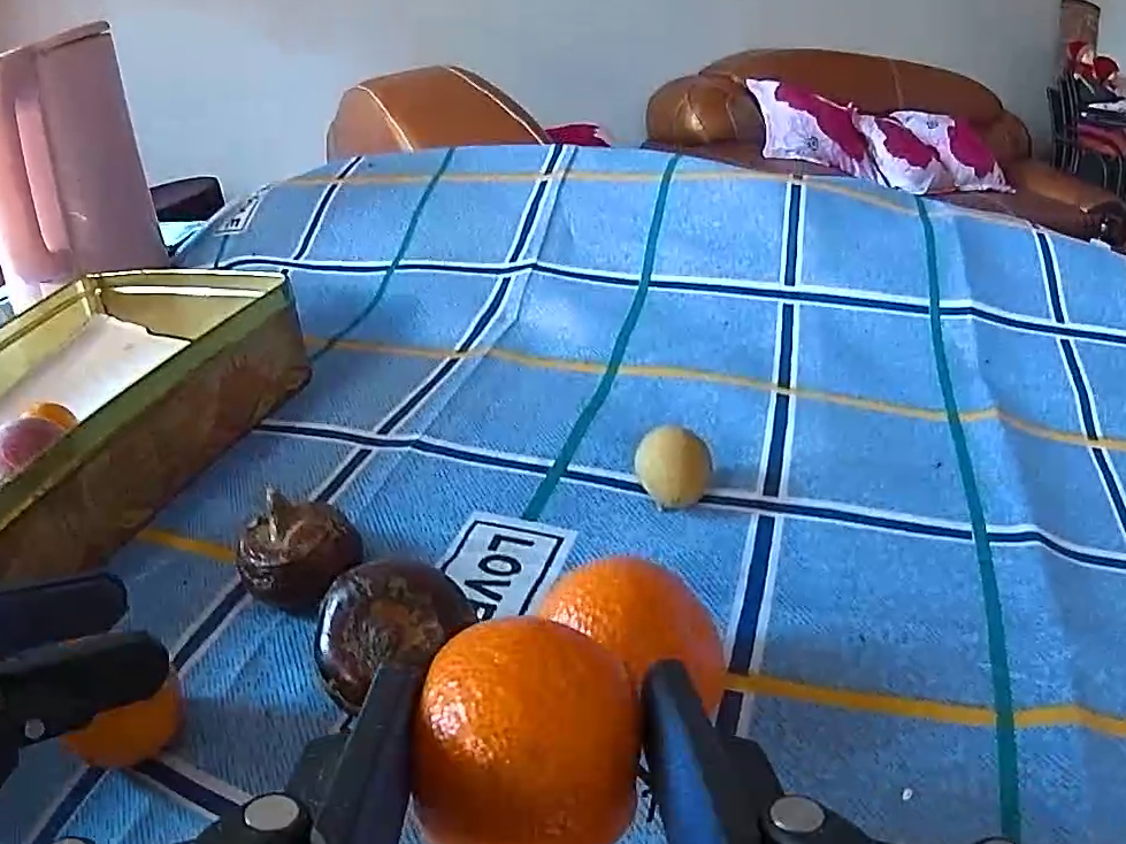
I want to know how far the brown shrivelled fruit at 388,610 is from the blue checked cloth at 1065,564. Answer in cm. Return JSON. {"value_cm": 22.2}
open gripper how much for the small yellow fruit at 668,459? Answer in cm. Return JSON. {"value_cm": 2.7}
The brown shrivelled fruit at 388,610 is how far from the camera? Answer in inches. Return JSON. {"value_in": 6.7}
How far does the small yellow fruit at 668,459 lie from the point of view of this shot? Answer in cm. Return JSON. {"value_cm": 22.9}
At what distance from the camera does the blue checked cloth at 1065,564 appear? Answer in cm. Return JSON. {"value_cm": 19.2}
